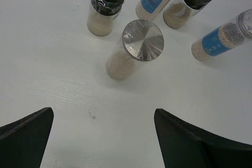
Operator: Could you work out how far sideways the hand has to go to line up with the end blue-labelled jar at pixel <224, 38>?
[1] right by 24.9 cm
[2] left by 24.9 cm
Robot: [1]
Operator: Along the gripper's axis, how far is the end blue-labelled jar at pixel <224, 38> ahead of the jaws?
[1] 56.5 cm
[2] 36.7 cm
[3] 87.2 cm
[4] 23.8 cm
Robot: [4]
